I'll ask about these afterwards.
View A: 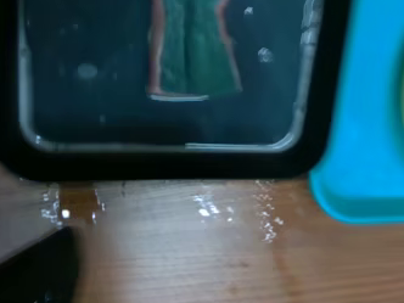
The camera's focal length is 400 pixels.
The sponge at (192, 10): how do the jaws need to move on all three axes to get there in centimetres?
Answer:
left: 3.6, up: 2.2, forward: 16.3
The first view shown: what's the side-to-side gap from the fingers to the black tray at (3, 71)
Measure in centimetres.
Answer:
left: 13.5
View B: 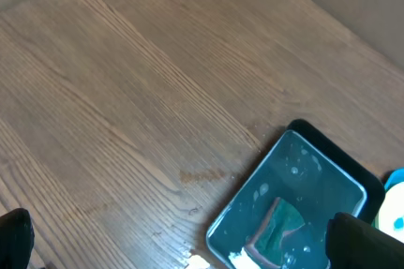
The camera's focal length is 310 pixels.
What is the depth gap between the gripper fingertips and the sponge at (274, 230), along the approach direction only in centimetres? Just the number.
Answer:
26.9
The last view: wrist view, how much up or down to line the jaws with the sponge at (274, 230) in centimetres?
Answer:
down: 28.1
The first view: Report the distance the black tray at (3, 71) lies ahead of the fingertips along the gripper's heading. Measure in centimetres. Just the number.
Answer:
12.8
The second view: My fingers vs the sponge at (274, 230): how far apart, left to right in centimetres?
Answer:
right: 14.1
